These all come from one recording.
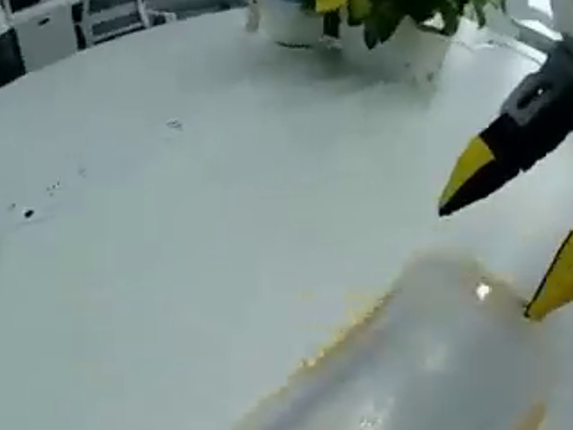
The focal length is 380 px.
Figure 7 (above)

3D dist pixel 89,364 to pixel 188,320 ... 8.0 cm
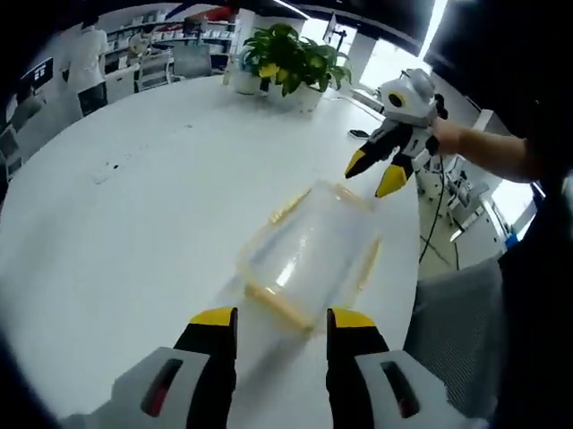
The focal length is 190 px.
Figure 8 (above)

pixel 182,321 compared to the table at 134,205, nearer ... pixel 182,321
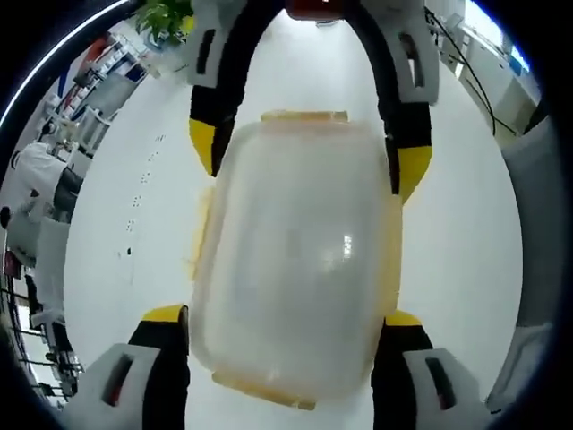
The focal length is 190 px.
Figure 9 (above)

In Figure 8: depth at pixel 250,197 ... 29.6 cm
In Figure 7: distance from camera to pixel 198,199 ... 36.0 cm
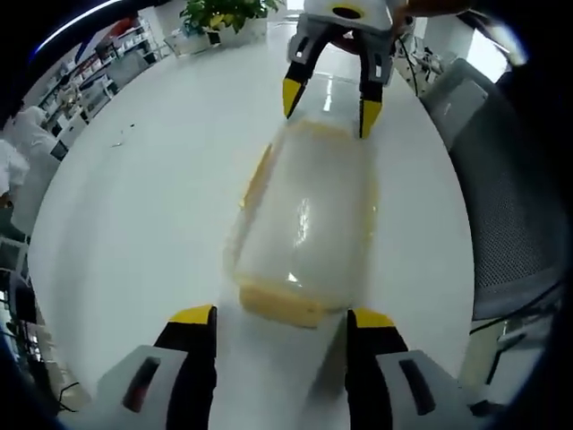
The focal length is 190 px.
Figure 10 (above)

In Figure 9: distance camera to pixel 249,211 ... 15.5 cm
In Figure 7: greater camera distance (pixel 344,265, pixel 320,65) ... pixel 320,65
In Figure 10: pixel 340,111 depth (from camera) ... 23.2 cm
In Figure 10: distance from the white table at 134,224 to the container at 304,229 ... 19.3 cm
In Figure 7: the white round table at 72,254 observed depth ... 30.3 cm
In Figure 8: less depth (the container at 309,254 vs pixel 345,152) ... the container at 309,254
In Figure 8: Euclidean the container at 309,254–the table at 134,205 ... 27.4 cm
